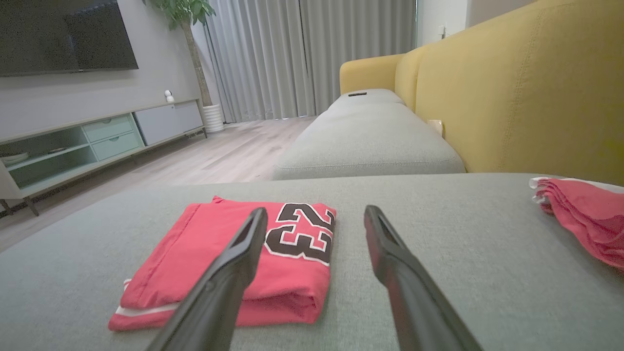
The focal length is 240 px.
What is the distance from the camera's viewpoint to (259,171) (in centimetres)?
170.4

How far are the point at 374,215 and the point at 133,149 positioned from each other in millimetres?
2636

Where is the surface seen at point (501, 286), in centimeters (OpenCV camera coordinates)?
(17.0, 8.3, 21.0)

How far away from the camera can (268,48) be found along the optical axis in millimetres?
3540

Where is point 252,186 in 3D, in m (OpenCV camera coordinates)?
(-0.123, -0.016, 0.492)

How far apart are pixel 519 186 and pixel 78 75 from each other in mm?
2970

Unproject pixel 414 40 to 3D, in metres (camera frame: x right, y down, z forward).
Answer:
(1.360, -2.061, 3.145)

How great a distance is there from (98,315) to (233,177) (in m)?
1.49

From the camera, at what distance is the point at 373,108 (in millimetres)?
1276

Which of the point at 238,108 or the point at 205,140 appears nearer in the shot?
the point at 205,140

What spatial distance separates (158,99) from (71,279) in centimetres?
317.3

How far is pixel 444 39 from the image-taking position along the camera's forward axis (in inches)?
41.57

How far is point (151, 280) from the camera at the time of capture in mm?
238

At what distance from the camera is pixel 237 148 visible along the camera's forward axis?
2.40 metres

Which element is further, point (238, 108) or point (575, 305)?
point (238, 108)

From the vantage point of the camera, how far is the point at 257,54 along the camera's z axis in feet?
11.86

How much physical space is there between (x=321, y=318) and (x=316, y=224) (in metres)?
0.10

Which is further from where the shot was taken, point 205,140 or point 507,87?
point 205,140

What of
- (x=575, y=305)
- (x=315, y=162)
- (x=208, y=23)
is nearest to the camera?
(x=575, y=305)

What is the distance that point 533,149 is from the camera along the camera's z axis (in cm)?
49.6

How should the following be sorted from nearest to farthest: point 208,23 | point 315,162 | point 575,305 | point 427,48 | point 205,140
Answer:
point 575,305 → point 315,162 → point 427,48 → point 205,140 → point 208,23

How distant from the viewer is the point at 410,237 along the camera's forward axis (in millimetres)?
277

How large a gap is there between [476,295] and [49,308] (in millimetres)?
447
